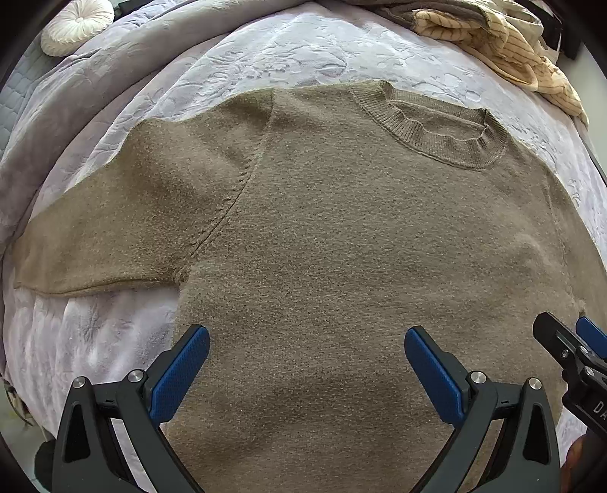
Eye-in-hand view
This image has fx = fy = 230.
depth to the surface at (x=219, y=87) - 0.197 m
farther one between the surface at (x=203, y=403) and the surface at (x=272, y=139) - the surface at (x=272, y=139)
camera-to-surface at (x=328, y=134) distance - 0.176 m
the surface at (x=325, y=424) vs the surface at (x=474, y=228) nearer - the surface at (x=325, y=424)
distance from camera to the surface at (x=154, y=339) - 0.148 m
